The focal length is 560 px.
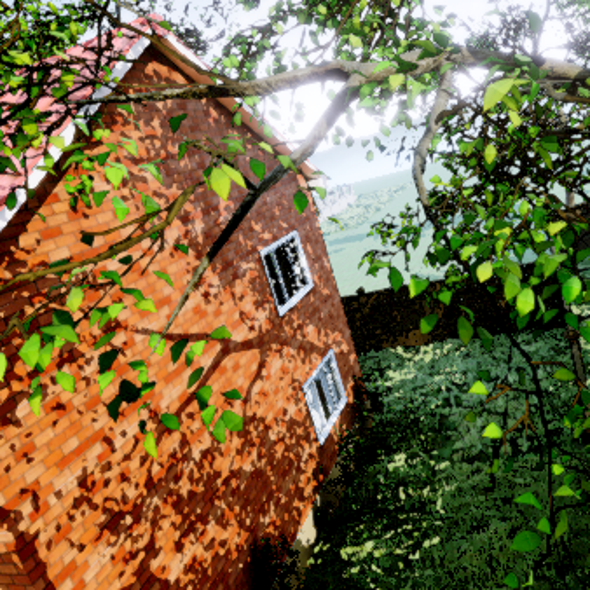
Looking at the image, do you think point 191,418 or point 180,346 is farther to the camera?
point 191,418

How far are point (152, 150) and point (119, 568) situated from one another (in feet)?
18.7

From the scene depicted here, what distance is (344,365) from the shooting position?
14082 mm

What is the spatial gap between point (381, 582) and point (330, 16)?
8.86 m

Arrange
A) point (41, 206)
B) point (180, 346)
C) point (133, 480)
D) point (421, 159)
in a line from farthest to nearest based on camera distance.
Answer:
point (133, 480) > point (41, 206) > point (421, 159) > point (180, 346)

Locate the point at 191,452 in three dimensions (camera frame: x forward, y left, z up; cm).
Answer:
(824, 147, -228)

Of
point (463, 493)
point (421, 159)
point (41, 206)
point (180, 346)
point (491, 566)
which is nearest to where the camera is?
point (180, 346)

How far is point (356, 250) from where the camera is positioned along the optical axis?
4038 cm

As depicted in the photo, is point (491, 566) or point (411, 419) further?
point (411, 419)

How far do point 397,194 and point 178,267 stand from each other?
64.2m

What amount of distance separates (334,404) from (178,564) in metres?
6.15

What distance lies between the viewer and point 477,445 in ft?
41.3

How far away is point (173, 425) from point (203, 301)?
6.29 meters

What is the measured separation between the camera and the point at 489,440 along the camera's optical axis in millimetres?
12651

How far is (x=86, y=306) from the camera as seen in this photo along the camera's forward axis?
6.97 metres

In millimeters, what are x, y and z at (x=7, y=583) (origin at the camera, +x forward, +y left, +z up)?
(5923, 2874, -2918)

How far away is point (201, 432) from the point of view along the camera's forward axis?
8534 millimetres

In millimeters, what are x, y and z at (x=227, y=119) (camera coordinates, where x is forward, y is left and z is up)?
(10832, 1258, 3374)

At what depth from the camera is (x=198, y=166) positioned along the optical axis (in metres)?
9.64

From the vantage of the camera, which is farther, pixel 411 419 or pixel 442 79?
pixel 411 419

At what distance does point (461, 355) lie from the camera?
17474mm

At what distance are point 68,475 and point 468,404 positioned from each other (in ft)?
35.8

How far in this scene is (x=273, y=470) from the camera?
10169 mm
